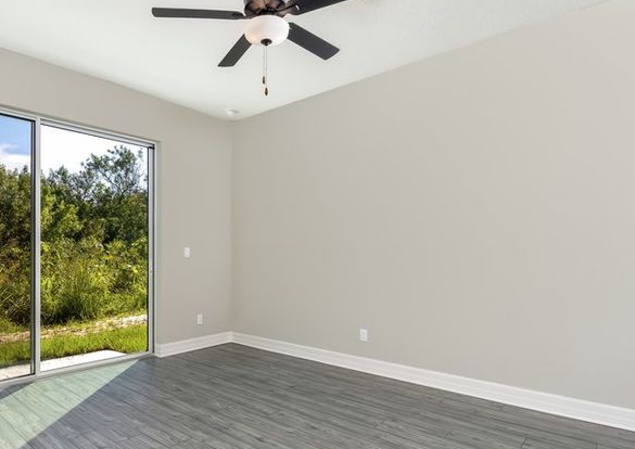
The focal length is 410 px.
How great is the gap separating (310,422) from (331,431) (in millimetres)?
186

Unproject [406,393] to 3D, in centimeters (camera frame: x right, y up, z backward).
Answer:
(73, -143, -350)

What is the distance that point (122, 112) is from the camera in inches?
165

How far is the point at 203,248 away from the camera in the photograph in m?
4.96

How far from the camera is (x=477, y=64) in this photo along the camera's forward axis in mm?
3689

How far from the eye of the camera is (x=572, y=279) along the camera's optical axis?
3.20m

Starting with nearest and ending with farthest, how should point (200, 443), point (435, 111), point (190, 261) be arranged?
point (200, 443) < point (435, 111) < point (190, 261)

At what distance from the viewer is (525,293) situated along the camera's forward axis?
11.0 feet

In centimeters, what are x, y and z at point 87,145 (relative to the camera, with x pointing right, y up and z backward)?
(-236, 80, -403)

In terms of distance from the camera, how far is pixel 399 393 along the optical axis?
137 inches

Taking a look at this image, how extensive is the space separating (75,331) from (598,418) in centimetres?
441

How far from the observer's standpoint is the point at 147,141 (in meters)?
4.48

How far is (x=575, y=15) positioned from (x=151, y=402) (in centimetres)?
424

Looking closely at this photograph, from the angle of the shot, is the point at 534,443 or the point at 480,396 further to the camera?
the point at 480,396

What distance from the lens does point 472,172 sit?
12.0 ft

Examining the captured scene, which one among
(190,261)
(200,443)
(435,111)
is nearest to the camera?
(200,443)

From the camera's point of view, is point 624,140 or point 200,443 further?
point 624,140

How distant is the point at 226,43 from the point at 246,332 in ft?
10.8

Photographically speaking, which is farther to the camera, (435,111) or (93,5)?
(435,111)

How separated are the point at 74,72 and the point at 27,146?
2.81 ft

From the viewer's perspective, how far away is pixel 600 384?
3.05 metres

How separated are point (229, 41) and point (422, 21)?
4.84ft

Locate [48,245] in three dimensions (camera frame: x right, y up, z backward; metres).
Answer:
(-2.53, -0.20, -3.61)
